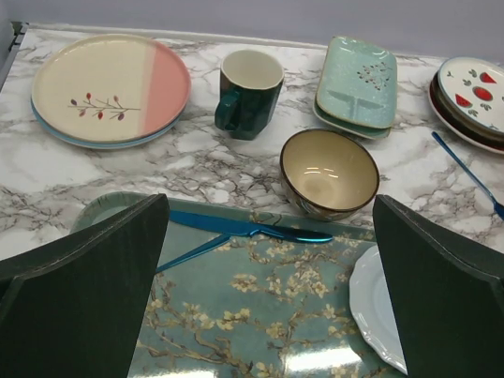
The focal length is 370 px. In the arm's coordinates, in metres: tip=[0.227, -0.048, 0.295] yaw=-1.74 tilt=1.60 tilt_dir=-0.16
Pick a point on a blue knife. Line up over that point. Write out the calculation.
Blue knife: at (245, 228)
Spot straight below the gripper: (221, 363)
Offset right in the picture: about 0.013 m
Offset up in the picture: about 0.148 m
Picture right, in the arm's axes = (cos(yaw), sin(yaw)) = (cos(-1.74), sin(-1.74)) = (-0.168, -0.986)
Picture up, in the arm's axes = (-sin(yaw), cos(yaw)) = (0.986, -0.168)
Move = offset right * picture right + offset up * picture up = 0.013 * (-0.168, -0.986) + 0.148 * (0.986, -0.168) = (0.144, -0.038) m
Target = tip + move = (0.227, -0.048) + (0.144, -0.038) = (0.371, -0.086) m
Distance to move = sqrt(0.144^2 + (-0.038)^2) = 0.149 m
Already lined up (within 0.02 m)? 0.149 >= 0.02, so no
